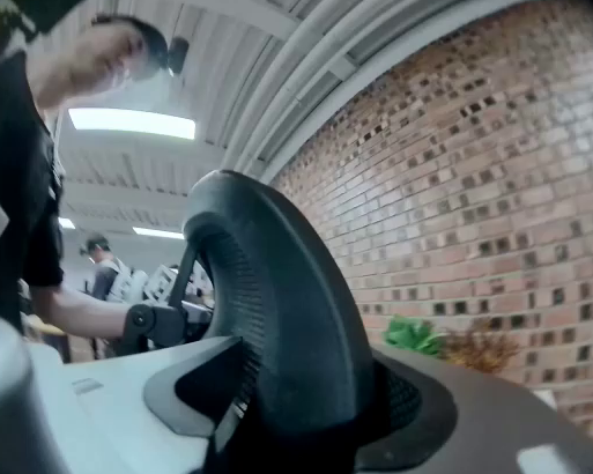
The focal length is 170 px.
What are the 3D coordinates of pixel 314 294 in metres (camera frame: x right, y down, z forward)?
(0.007, 0.022, 0.064)

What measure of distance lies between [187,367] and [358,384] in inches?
2.75

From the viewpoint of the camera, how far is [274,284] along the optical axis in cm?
7.5

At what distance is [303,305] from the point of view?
0.217ft

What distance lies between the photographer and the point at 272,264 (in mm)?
76

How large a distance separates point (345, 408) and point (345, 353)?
25 millimetres

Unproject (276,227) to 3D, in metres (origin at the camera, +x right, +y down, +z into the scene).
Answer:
(-0.008, -0.004, 0.074)

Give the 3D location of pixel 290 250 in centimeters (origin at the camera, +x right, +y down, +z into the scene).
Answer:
(-0.2, 0.5, 7.1)

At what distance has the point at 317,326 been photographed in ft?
0.20

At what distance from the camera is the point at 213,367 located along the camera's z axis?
6.3 cm

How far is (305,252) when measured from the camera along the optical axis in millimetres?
67

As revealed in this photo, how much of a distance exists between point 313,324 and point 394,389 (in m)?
0.04

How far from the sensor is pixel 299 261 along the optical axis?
6.8 cm

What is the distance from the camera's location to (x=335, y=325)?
0.06 meters

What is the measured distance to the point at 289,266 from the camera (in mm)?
71
